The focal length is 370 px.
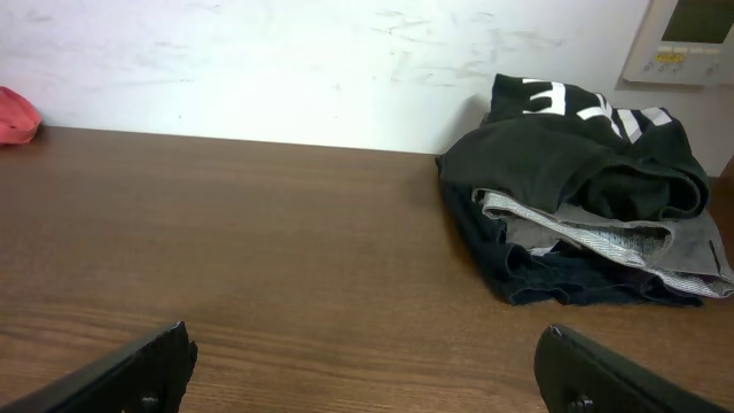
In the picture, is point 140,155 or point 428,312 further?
point 140,155

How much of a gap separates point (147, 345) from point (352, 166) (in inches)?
19.66

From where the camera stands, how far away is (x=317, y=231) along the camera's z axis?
1.387ft

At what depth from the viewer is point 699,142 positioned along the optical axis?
23.19 inches

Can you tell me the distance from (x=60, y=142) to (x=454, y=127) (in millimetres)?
636

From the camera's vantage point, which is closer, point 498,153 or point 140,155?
point 498,153

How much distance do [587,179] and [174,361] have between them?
0.37 metres

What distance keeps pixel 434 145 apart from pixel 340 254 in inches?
12.09

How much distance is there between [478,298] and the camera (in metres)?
0.34

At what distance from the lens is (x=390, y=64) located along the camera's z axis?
556mm

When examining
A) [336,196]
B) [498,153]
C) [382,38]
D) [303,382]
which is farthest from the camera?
[382,38]

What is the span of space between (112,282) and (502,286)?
0.36 meters

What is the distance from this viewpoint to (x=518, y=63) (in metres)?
0.54

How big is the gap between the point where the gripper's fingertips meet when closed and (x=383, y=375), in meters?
0.20

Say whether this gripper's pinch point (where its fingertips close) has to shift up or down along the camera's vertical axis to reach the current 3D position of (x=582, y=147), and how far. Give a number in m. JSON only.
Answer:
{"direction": "up", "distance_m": 0.093}

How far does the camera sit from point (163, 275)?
0.35m

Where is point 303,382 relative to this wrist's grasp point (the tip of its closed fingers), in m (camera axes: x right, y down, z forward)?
(-0.043, 0.092, 0.170)

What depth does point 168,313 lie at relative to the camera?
0.31 m

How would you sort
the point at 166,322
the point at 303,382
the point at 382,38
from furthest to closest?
the point at 382,38 → the point at 166,322 → the point at 303,382

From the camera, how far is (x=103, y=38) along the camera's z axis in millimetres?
562

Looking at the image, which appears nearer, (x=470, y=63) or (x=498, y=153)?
(x=498, y=153)

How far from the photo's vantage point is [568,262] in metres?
0.35

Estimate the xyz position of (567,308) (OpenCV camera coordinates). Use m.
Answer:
(0.187, 0.094, 0.339)

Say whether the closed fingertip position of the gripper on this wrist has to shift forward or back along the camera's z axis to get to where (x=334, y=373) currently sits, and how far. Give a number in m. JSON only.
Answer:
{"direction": "forward", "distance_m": 0.178}

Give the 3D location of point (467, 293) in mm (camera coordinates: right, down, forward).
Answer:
(97, 82, 349)

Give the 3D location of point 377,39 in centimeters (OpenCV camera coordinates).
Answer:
(2.1, -24.0, 53.8)

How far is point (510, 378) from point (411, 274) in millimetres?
126
